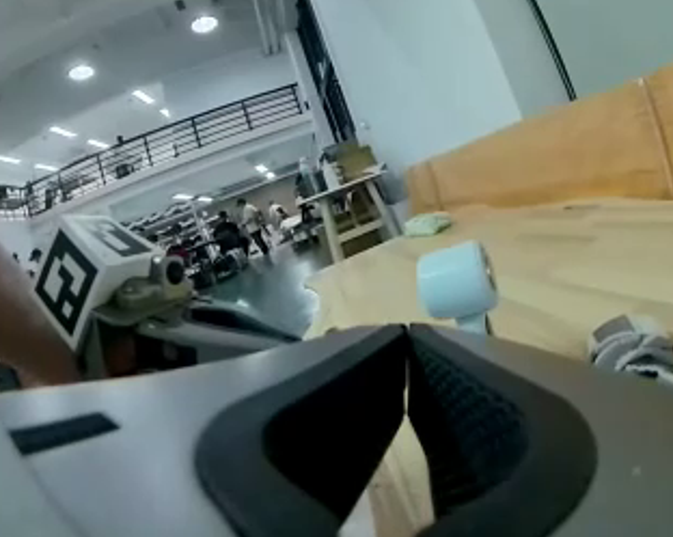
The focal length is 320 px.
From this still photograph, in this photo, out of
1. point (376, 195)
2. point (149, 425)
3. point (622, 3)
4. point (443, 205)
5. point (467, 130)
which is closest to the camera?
point (149, 425)

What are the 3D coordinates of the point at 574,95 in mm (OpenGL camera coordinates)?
(811, 554, -808)

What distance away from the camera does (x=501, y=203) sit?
44.12 inches

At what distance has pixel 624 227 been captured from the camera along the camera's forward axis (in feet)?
1.542

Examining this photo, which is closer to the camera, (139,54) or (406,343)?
(406,343)

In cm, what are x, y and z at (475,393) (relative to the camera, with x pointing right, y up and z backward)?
(3.1, -3.1, -7.3)

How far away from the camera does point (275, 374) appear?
7.9 cm

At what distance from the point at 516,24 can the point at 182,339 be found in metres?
1.238

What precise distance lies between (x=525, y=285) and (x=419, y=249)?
0.542m

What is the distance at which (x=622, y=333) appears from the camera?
230 mm

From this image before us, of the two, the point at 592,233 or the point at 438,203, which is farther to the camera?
the point at 438,203

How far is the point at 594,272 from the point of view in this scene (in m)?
0.414

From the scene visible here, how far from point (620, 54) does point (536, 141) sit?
381mm

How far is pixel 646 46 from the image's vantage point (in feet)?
1.564

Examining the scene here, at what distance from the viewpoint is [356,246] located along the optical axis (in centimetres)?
280.9

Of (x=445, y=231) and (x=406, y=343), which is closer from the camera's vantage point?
(x=406, y=343)

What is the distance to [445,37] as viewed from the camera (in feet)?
3.352

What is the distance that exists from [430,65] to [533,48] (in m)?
0.552

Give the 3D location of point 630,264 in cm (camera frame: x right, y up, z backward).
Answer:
(42.7, -2.4, -37.2)

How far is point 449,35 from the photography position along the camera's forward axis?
0.989 m

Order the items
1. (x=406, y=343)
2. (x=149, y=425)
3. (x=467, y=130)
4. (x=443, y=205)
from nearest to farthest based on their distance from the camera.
(x=149, y=425) → (x=406, y=343) → (x=467, y=130) → (x=443, y=205)

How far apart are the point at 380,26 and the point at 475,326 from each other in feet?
6.422

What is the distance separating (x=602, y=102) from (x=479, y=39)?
1.782 feet
